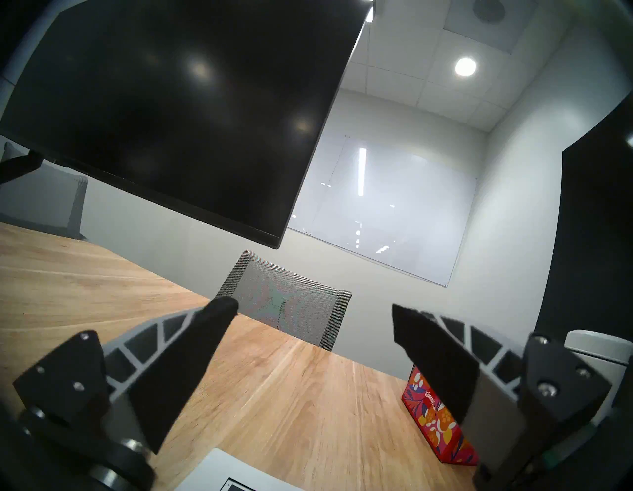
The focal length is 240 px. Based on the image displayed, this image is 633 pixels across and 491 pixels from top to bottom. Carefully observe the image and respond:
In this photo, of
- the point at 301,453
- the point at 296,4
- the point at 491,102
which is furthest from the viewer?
the point at 491,102

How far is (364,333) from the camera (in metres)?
2.419

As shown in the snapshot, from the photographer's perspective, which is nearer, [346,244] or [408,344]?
[408,344]

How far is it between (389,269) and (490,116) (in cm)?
195.9

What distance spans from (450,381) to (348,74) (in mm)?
3221

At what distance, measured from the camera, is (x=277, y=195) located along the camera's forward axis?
28.5 cm

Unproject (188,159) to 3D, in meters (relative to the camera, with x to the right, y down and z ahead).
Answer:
(-0.158, -0.102, 0.290)

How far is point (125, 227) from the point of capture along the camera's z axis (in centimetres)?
270.7

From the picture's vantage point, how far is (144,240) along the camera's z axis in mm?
2648

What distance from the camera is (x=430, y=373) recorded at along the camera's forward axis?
0.271ft

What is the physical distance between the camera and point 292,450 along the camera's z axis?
0.250 meters

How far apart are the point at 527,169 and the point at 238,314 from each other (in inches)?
81.60

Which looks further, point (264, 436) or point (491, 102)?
point (491, 102)

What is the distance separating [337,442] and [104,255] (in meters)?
0.803

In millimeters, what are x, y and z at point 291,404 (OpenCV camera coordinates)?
(-34, 255, 350)

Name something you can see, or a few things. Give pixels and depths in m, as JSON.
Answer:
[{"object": "monitor", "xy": [170, 103], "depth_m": 0.292}]

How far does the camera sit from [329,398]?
1.340 ft

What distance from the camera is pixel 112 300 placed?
0.422 metres
